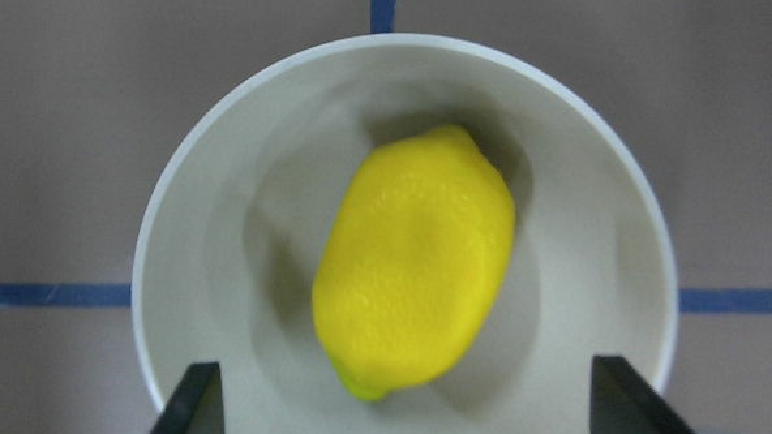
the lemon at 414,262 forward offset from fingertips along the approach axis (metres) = 0.023
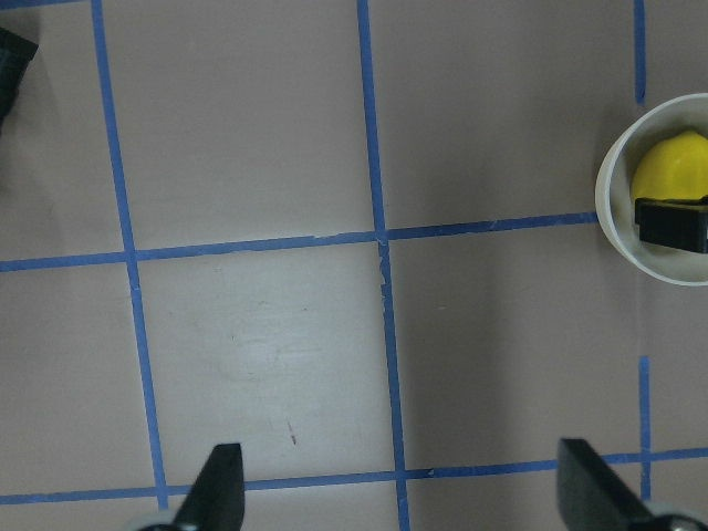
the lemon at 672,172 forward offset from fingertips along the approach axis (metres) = 0.271
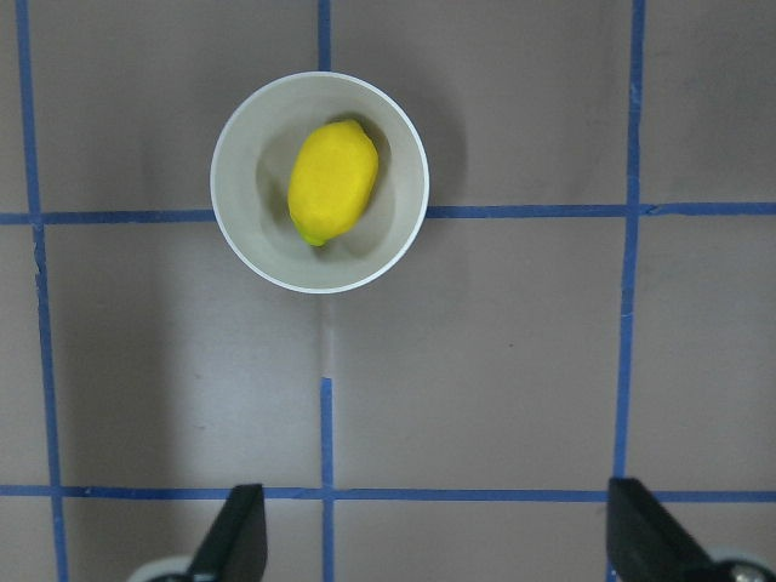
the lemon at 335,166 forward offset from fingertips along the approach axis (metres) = 0.252
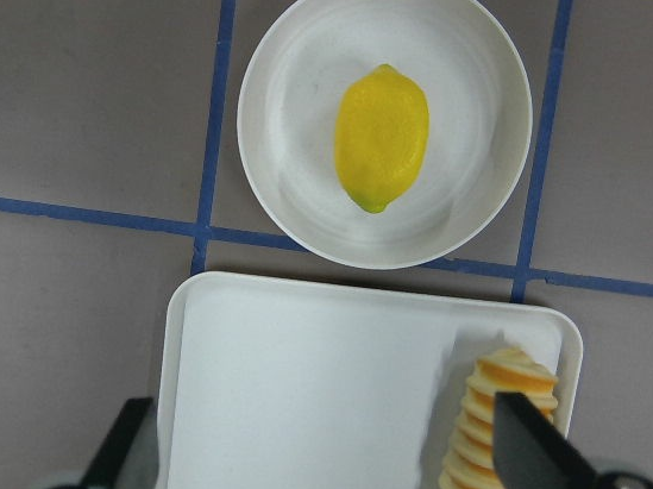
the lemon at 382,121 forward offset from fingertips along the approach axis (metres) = 0.187
